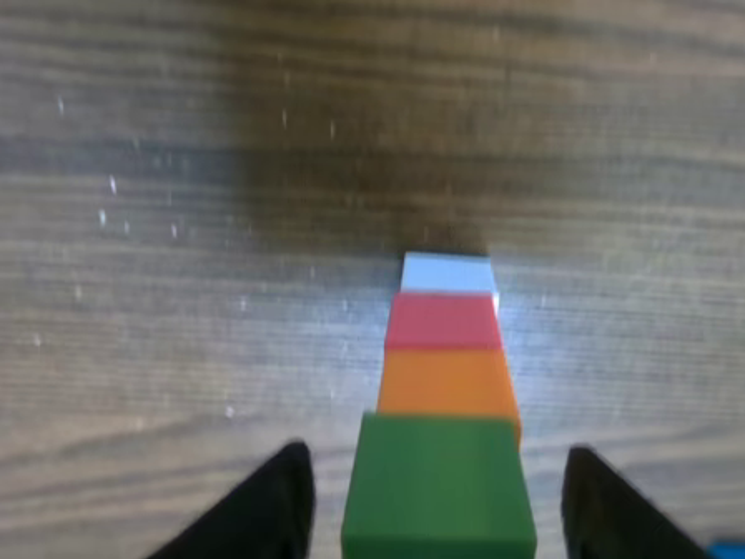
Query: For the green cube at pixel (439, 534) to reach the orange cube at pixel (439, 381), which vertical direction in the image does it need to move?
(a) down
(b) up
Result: (b)
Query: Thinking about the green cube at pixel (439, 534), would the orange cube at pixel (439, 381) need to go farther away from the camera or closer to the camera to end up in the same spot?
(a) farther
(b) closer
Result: (b)
